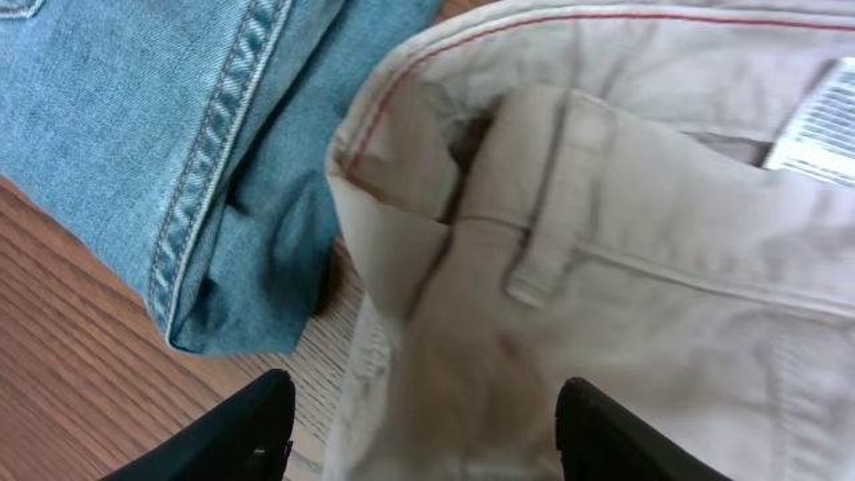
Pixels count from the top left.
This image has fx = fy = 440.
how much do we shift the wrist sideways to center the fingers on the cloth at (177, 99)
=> 76 millimeters left.
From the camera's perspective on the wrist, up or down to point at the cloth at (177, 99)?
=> Up.
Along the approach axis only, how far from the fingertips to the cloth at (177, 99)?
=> 65 millimeters.
